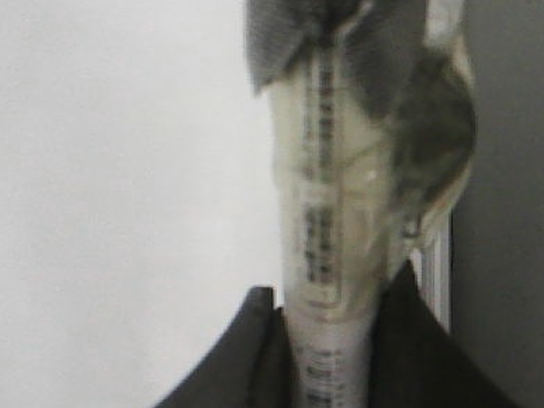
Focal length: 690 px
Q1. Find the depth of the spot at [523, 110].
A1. 1003 mm

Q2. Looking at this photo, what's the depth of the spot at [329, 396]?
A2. 114 mm

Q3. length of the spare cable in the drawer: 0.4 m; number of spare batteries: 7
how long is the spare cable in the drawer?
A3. the spare cable in the drawer is 0.4 m long.

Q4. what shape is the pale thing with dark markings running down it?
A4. long and roughly cylindrical

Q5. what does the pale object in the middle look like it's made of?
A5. plastic, by the look of it

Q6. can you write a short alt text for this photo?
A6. a blurry close-up of a pale, elongated object with dark markings in front of a light surface.

